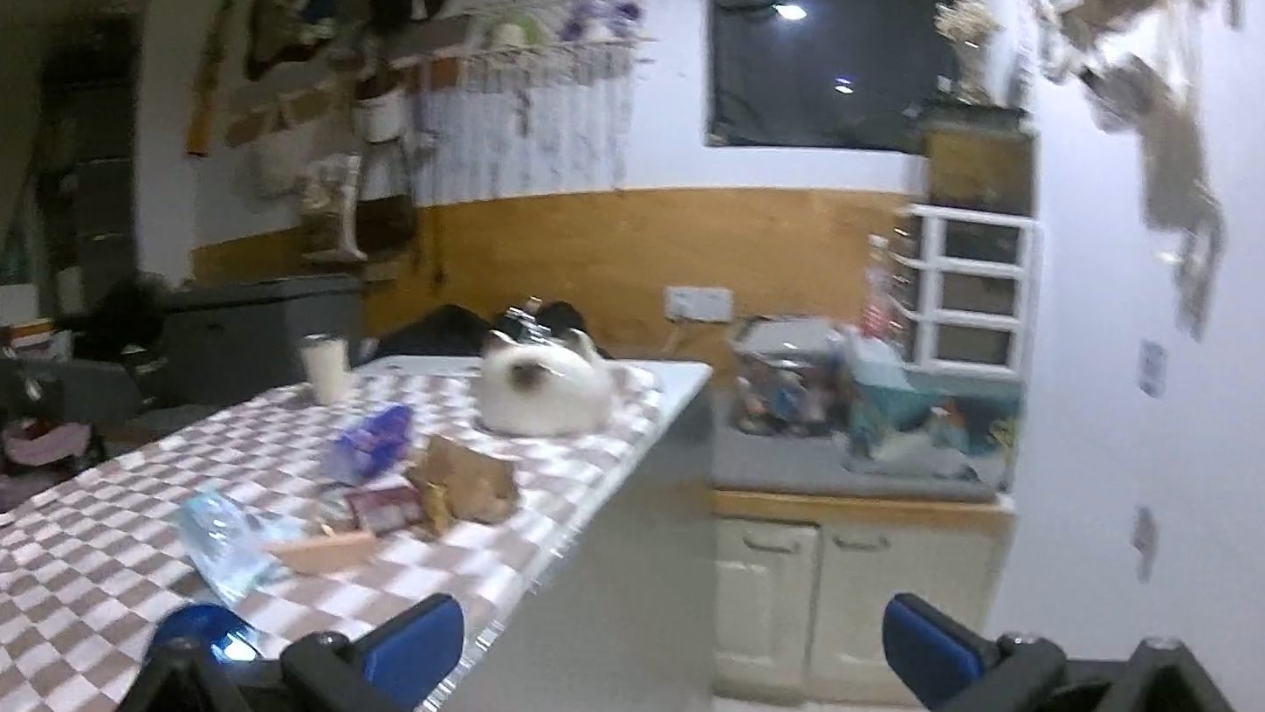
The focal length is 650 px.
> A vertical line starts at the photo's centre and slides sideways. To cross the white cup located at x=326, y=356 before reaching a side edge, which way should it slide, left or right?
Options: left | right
left
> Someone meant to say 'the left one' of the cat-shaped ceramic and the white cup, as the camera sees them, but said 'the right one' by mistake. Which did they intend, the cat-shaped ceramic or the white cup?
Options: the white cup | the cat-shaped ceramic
the white cup
